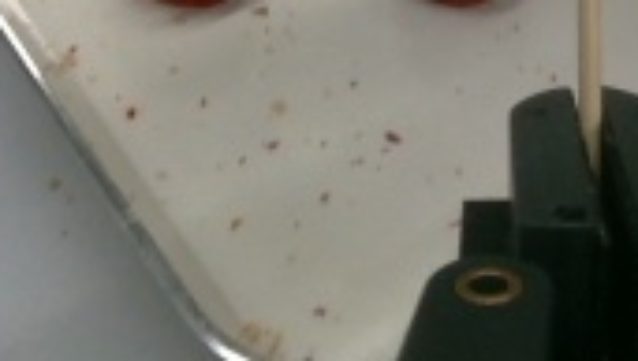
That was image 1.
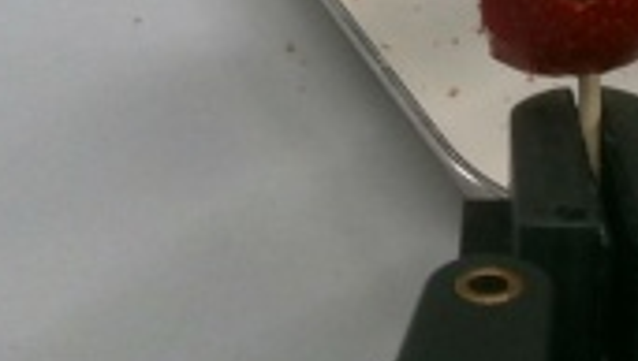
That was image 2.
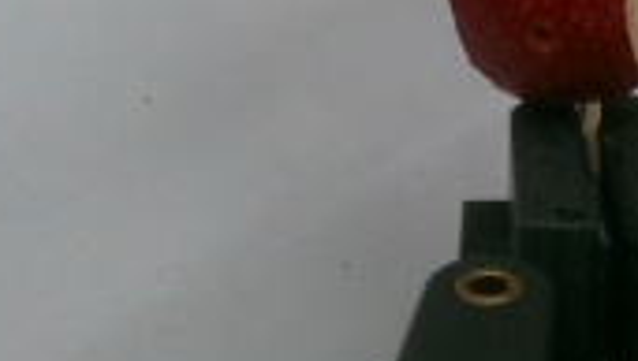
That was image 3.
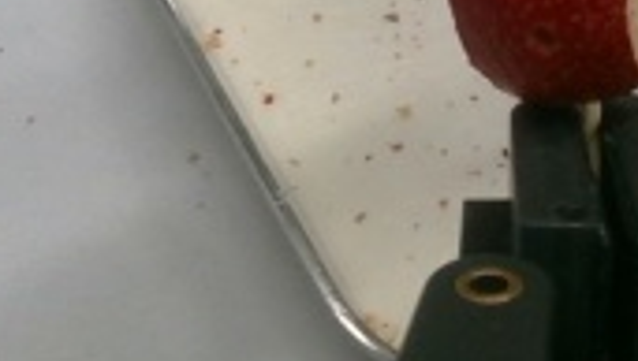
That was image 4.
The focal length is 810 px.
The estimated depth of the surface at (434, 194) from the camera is sixteen centimetres.
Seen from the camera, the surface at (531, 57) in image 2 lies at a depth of eight centimetres.
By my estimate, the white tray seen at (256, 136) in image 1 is seventeen centimetres from the camera.
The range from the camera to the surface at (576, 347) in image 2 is seven centimetres.
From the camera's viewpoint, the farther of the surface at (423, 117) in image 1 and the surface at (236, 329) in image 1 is the surface at (423, 117) in image 1.
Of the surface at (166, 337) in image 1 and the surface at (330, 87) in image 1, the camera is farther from the surface at (330, 87) in image 1.
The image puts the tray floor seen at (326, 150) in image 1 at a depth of sixteen centimetres.
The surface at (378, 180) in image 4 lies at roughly sixteen centimetres from the camera.
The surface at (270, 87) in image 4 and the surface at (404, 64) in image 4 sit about three centimetres from each other.
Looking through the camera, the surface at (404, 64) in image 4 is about eighteen centimetres away.
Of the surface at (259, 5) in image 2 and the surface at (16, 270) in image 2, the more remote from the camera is the surface at (259, 5) in image 2.
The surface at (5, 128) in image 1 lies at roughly seventeen centimetres from the camera.
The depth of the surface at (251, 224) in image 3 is fifteen centimetres.
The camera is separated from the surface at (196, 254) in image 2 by fourteen centimetres.
